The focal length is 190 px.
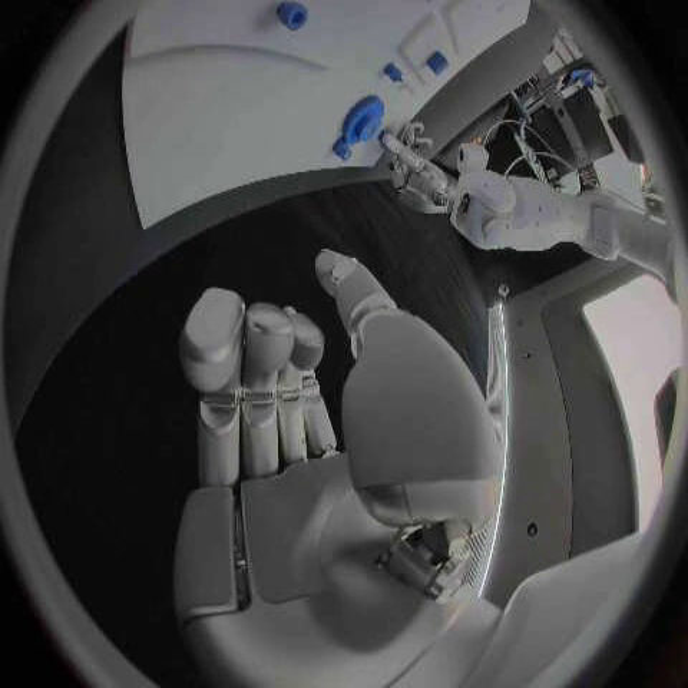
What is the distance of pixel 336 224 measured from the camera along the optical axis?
88.9cm

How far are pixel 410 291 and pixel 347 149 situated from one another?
103.7cm

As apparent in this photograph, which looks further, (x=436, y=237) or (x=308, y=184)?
(x=436, y=237)

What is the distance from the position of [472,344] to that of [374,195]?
1453mm

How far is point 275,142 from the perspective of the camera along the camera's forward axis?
0.141 meters

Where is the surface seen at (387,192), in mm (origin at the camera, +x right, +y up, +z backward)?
(371, 913, -1267)

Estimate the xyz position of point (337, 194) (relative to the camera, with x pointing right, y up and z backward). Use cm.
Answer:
(-0.6, 66.0, -94.6)

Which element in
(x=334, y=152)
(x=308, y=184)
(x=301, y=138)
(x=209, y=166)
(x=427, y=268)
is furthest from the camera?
(x=427, y=268)

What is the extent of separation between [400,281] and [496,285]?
2.244 meters

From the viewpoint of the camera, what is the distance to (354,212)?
0.993 m

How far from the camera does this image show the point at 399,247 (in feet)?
3.849

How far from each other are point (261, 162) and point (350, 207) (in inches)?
38.00

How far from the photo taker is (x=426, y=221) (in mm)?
1575

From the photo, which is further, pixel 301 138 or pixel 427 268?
pixel 427 268

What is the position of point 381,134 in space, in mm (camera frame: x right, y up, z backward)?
(69, 267, -234)

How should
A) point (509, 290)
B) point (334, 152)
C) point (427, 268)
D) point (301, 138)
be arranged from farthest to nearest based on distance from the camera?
point (509, 290) → point (427, 268) → point (334, 152) → point (301, 138)

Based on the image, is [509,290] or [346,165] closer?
[346,165]

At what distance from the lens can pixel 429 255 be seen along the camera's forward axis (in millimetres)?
1421

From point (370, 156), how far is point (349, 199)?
80.1 cm

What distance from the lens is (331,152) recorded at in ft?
0.695

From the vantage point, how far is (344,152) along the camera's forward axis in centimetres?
20.2

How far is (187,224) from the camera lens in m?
0.142

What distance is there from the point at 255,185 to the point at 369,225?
992 mm
